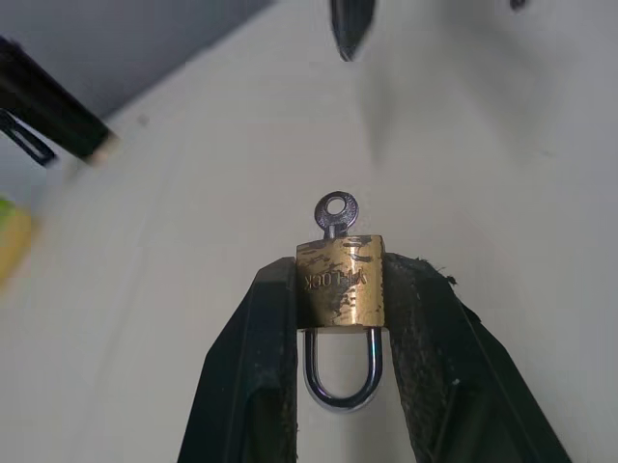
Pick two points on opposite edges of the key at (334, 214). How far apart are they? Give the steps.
Actual span ≈ 1.2 cm
Edge pixels: (317, 224), (357, 203)
Apparent span = √((357 - 317)² + (224 - 203)²) = 45 px
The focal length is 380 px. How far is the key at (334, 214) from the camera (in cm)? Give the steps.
Depth = focal length × actual span / apparent span = 380 × 1.2 / 45 = 10.1 cm
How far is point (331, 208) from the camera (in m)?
0.109
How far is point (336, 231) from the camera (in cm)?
10.1
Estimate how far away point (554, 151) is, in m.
0.166
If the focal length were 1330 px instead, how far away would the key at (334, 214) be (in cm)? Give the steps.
Depth = focal length × actual span / apparent span = 1330 × 1.2 / 45 = 35.5 cm
